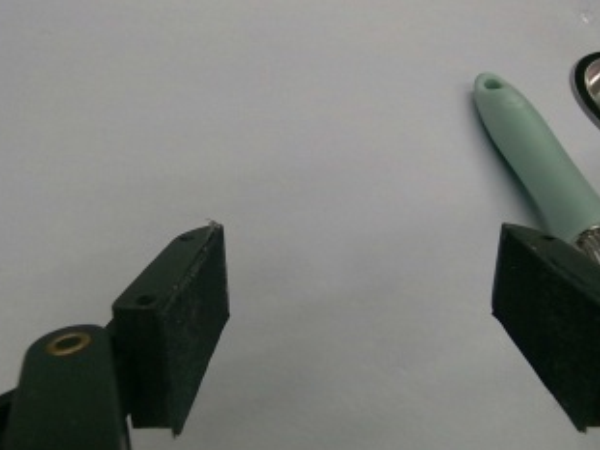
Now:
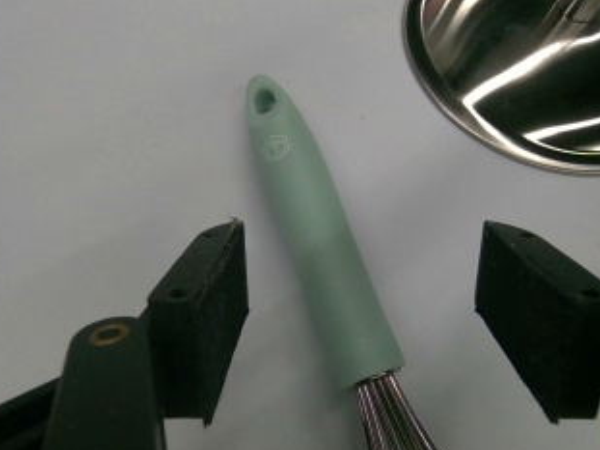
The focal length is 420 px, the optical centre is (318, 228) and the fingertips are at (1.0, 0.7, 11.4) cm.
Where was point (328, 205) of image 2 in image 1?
[552, 140]
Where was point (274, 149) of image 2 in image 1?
[508, 105]
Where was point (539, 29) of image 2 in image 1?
out of view
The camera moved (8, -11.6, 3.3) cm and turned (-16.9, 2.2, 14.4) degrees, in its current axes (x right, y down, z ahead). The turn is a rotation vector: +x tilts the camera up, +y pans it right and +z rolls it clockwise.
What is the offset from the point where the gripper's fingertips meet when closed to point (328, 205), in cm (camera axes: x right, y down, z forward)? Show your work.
Match in image 1: (552, 140)
Lens distortion: small
Without the rotation = (552, 140) rotated by (16.9, -2.2, -14.4) degrees = (513, -61)
Shift in y = -61 - 205 = -266 px
Pixels from centre = -61 - 228 = -289 px
Depth = (focal length · move down - pixels from centre · move ahead) / shift = (420 · (-11.6) - (-289) · 3.3) / (-266) = (-4872 - (-953.7)) / (-266) = -3918.3 / (-266) = 14.7 cm
Right of the camera = (x - centre x) · depth / focal length = (328 - 318) · 14.7 / 420 = 0.3 cm
Down from the camera = (y - centre y) · depth / focal length = (205 - 228) · 14.7 / 420 = -0.8 cm
From the fingertips = (right, down, depth) - fingertips = (0.3, -0.8, 14.7) - (1.0, 0.7, 11.4) = (-0.7, -1.5, 3.3) cm
Between the fingers? no
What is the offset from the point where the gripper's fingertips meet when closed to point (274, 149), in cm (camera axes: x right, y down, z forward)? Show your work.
Match in image 1: (508, 105)
Lens distortion: small
Without the rotation = (508, 105) rotated by (16.9, -2.2, -14.4) degrees = (460, -94)
Shift in y = -94 - 149 = -243 px
Pixels from centre = -94 - 228 = -322 px
Depth = (focal length · move down - pixels from centre · move ahead) / shift = (420 · (-11.6) - (-322) · 3.3) / (-243) = (-4872 - (-1062.6)) / (-243) = -3809.4 / (-243) = 15.7 cm
Right of the camera = (x - centre x) · depth / focal length = (274 - 318) · 15.7 / 420 = -1.6 cm
Down from the camera = (y - centre y) · depth / focal length = (149 - 228) · 15.7 / 420 = -3.0 cm
From the fingertips = (right, down, depth) - fingertips = (-1.6, -3.0, 15.7) - (1.0, 0.7, 11.4) = (-2.6, -3.7, 4.3) cm
Between the fingers? no
